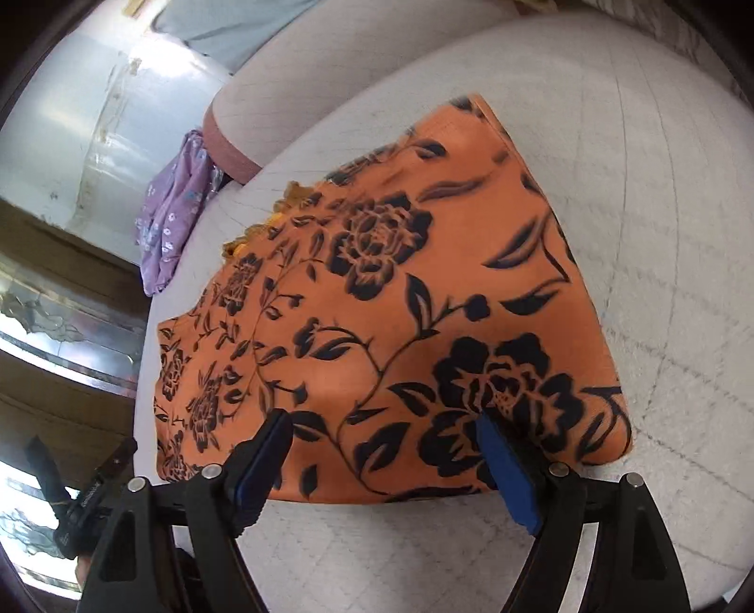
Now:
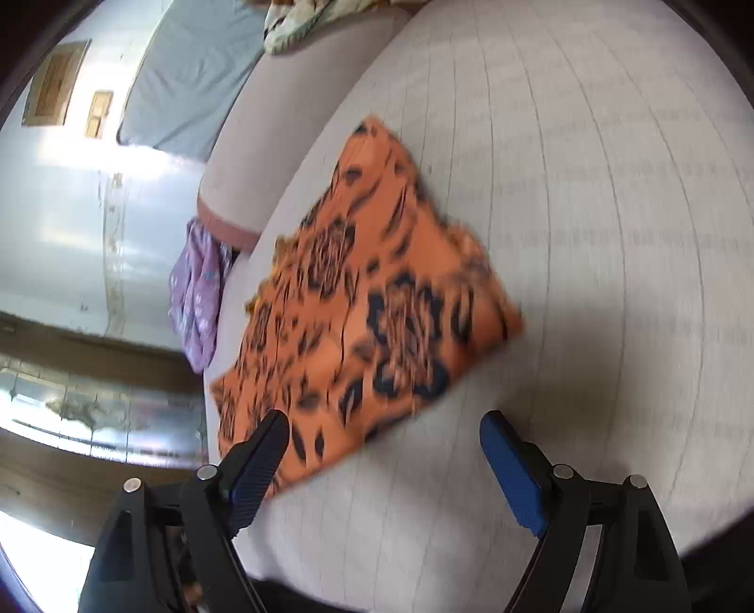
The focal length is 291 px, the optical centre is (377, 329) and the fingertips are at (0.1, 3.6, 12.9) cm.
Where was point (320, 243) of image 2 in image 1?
[360, 216]
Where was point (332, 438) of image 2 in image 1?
[334, 481]
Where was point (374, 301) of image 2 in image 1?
[459, 349]
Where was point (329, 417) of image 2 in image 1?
[335, 453]
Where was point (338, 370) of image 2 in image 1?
[364, 401]
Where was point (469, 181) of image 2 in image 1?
[590, 236]
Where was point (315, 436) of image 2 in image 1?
[304, 468]
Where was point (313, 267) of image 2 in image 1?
[340, 243]
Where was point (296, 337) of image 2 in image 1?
[293, 323]
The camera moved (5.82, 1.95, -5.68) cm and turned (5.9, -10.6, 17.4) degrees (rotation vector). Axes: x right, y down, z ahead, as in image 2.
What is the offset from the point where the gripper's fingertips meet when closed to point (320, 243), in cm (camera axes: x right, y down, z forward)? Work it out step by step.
Match in image 1: (360, 216)
Lens distortion: small
Without the rotation = (360, 216) rotated by (-5.9, 10.6, -17.4) degrees = (385, 251)
Disparity in x = 385 - 320 = 65 px
Pixels from centre = 385 - 377 = 8 px
Depth = (focal length * move right - pixels from centre * move ahead) / disparity = (291 * 5.82 - 8 * (-5.68)) / 65 = (1693.62 - (-45.44)) / 65 = 1739.06 / 65 = 26.8 cm
Right of the camera ~ -5.4 cm
Down from the camera ~ -8.3 cm
Offset = (right, down, depth) - fingertips = (-5.4, -8.3, 26.8) - (0.1, 3.6, 12.9) = (-5.5, -11.9, 13.9) cm
Between the fingers? no
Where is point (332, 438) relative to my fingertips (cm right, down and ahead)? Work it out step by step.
Match in image 1: (334, 481)
Lens distortion: large, but it mostly cancels out here
Without the rotation = (334, 481) rotated by (-5.9, 10.6, -17.4) degrees = (442, 520)
Disparity in x = 442 - 332 = 110 px
Pixels from centre = 442 - 377 = 65 px
Depth = (focal length * move right - pixels from centre * move ahead) / disparity = (291 * 5.82 - 65 * (-5.68)) / 110 = (1693.62 - (-369.2)) / 110 = 2062.82 / 110 = 18.8 cm
Right of the camera ~ -3.0 cm
Down from the camera ~ 7.5 cm
Offset = (right, down, depth) - fingertips = (-3.0, 7.5, 18.8) - (0.1, 3.6, 12.9) = (-3.1, 3.9, 5.9) cm
Between the fingers? no
